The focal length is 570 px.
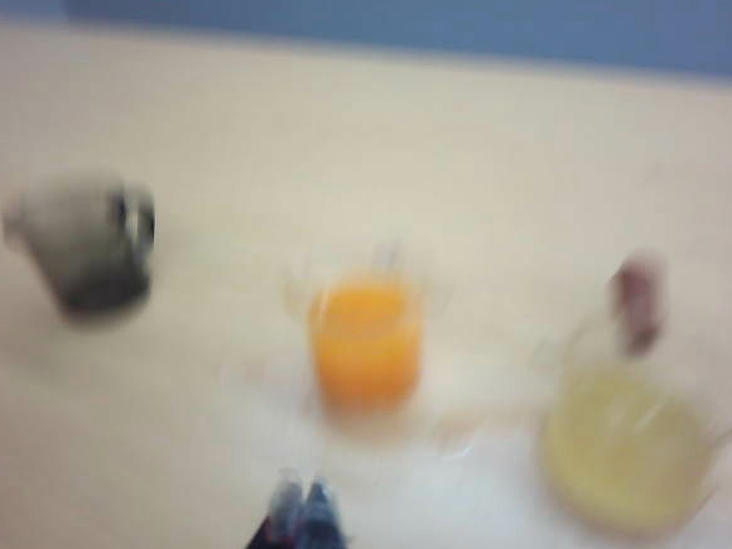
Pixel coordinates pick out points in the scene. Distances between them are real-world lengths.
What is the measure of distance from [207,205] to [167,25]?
44.8 cm

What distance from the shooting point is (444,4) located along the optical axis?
0.575 metres

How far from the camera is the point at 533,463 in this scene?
0.234 m

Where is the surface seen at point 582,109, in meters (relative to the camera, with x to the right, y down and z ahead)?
(0.187, -0.143, 0.501)

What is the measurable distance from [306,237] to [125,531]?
20.1 centimetres

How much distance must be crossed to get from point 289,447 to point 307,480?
0.72 inches

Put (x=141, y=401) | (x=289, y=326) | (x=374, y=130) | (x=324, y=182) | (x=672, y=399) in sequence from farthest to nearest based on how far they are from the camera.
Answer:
(x=374, y=130)
(x=324, y=182)
(x=289, y=326)
(x=141, y=401)
(x=672, y=399)

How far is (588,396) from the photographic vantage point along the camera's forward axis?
0.245m

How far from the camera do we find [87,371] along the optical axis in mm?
285

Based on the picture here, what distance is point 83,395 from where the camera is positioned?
0.894 feet

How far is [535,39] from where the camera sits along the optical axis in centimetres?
56.0

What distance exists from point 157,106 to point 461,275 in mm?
373

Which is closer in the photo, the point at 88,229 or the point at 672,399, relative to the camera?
the point at 672,399

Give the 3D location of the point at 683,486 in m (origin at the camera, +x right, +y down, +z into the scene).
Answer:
(0.120, 0.080, 0.220)

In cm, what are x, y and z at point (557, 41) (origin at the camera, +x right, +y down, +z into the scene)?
(18.3, -22.3, 55.3)

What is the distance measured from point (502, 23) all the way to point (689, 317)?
0.379 m

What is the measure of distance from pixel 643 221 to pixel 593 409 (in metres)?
0.175

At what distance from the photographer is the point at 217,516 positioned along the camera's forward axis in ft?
0.727

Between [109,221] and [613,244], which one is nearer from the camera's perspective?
[109,221]

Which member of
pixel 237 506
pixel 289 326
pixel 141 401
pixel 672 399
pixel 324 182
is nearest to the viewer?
pixel 237 506

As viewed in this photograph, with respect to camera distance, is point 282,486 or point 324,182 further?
point 324,182

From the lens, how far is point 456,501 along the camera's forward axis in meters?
0.222

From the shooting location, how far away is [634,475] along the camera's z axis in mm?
219
